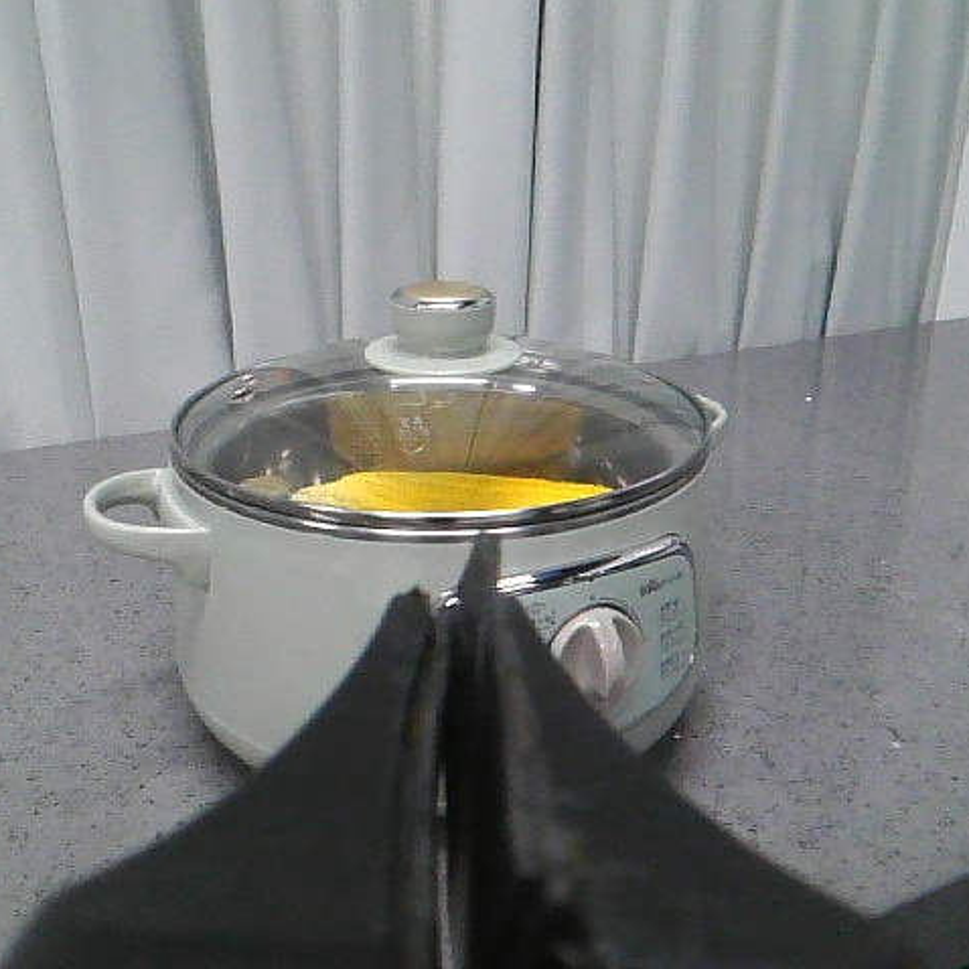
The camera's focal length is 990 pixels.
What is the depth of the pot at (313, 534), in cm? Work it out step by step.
Real size ≈ 23.7 cm
Opposite edges: (97, 533), (702, 507)
Size in the image = √((702 − 97)² + (533 − 507)²) = 606 px
Distance from the camera = focal length × real size ÷ size in the image = 990 × 23.7 ÷ 606 = 38.7 cm
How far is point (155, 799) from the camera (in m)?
0.418
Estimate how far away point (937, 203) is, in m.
1.151
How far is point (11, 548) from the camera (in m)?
0.646
